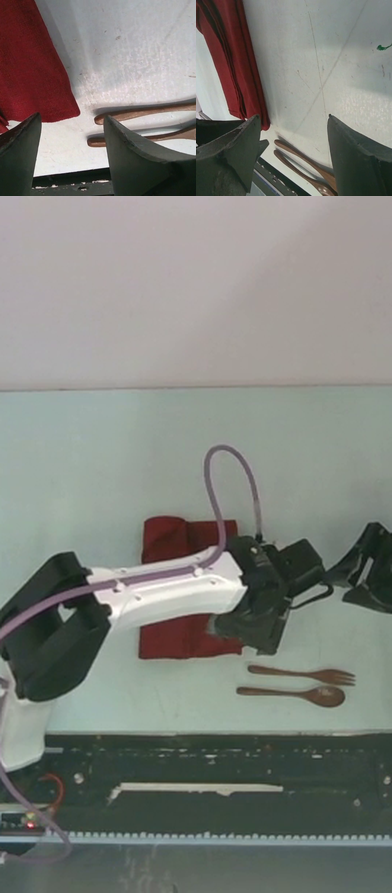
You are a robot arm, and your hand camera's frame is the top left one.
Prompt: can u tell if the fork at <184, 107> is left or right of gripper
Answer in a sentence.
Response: That's right.

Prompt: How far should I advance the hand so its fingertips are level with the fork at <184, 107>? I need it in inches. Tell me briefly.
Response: Estimated 0.7 inches.

